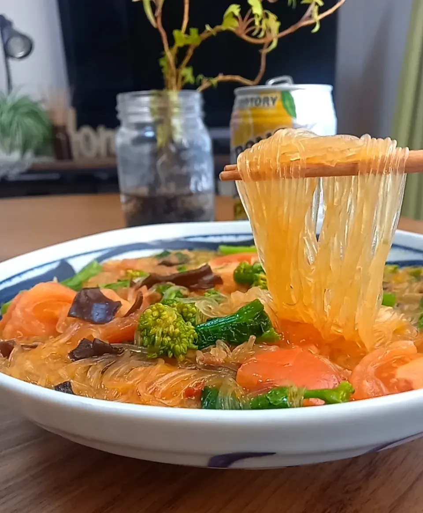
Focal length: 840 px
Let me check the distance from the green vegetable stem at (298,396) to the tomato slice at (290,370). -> 2.2 cm
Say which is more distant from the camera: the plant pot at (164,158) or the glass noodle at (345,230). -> the plant pot
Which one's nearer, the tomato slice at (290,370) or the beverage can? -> the tomato slice
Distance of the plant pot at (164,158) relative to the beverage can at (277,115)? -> 10.7 cm
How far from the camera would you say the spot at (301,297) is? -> 38.1 cm
